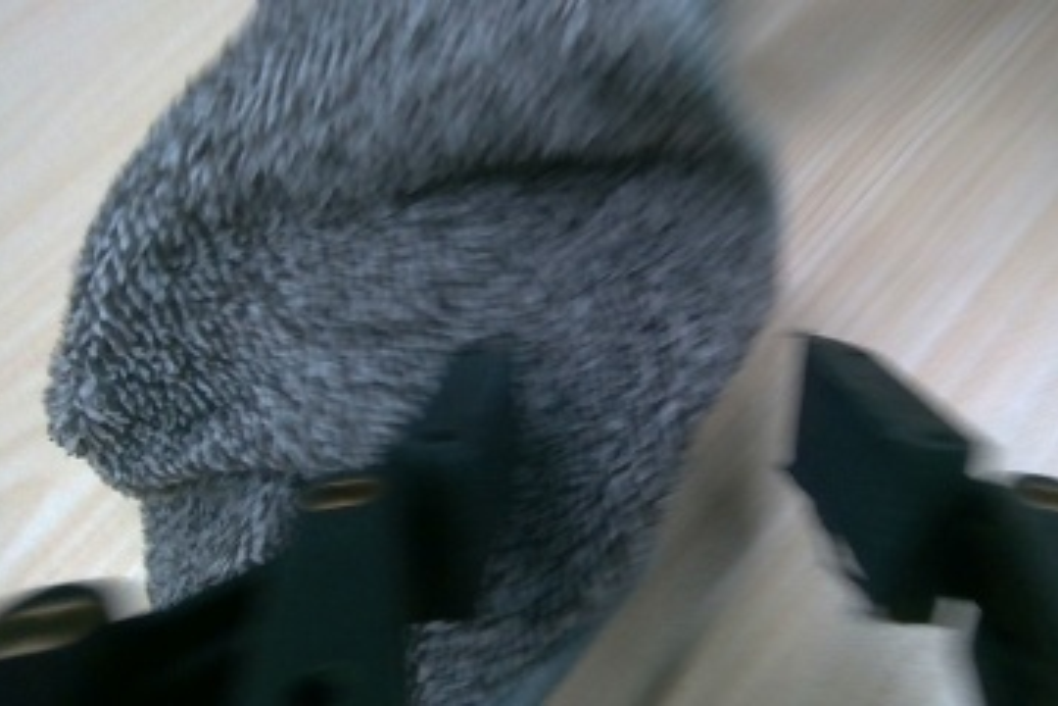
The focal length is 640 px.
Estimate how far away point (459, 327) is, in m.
0.115
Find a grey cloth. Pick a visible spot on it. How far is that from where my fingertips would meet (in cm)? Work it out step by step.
Where the fingertips would meet: at (657, 395), depth ≈ 11.4 cm
Grey cloth: at (348, 189), depth ≈ 10.8 cm
Forward = object depth - fingertip depth = 10.8 - 11.4 = -0.6 cm
Right of the fingertips ≈ -5.3 cm
Down from the fingertips ≈ -3.5 cm
Straight-line distance = √(forward² + right² + down²) = √((-0.6)² + (-5.3)² + (-3.5)²) = 6.4 cm
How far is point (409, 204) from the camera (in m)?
0.114
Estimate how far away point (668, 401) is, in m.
0.112
